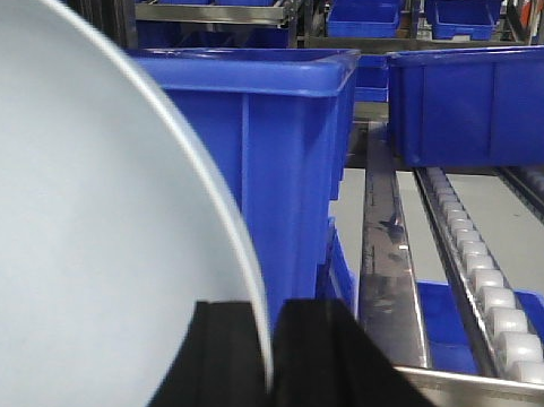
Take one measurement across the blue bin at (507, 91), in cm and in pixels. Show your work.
Physical span ≈ 17.5 cm
Endpoints: (507, 48), (508, 165)
Span in pixels = sqrt((508 - 507)^2 + (165 - 48)^2) = 117 px
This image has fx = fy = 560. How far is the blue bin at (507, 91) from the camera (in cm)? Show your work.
Distance from the camera = focal length * physical span / span in pixels = 560 * 17.5 / 117 = 83.8 cm
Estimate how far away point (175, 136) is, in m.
0.11
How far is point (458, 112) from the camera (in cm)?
84.1
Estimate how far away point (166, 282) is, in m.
0.14
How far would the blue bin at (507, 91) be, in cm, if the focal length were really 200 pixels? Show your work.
Distance from the camera = focal length * physical span / span in pixels = 200 * 17.5 / 117 = 29.9 cm
